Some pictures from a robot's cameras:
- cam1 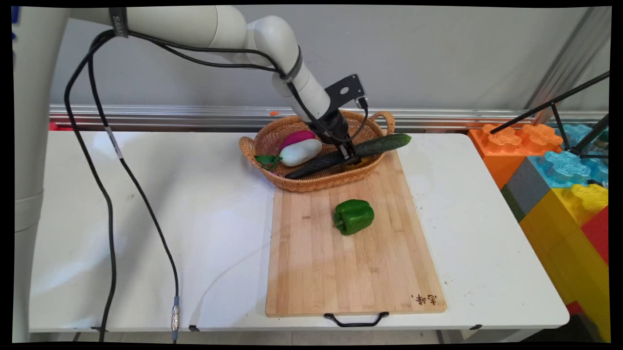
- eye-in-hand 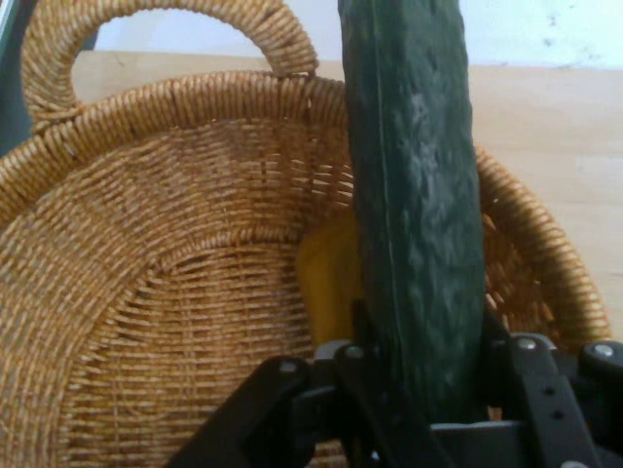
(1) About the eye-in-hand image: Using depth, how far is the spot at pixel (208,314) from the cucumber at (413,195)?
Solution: 14.4 centimeters.
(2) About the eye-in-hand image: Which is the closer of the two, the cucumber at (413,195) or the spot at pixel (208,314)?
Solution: The cucumber at (413,195).
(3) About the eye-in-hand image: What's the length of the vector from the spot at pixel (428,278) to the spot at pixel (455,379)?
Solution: 2.5 centimeters.
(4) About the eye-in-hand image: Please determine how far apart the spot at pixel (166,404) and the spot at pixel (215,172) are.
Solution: 10.0 centimeters.
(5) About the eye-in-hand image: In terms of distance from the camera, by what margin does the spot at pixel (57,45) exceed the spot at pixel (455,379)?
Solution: 5.9 centimeters.
